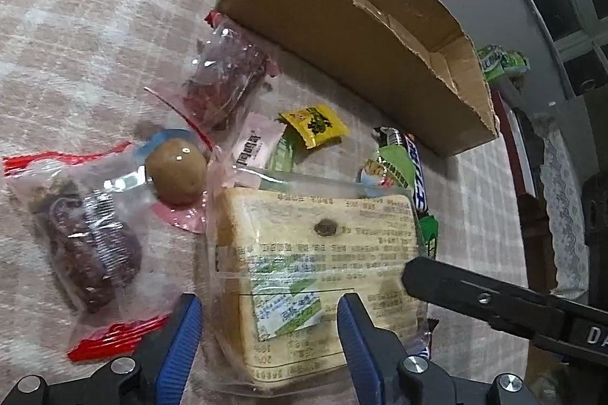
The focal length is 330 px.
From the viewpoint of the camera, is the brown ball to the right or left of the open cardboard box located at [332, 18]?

left

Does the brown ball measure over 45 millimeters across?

No

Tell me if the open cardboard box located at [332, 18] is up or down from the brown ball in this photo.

up

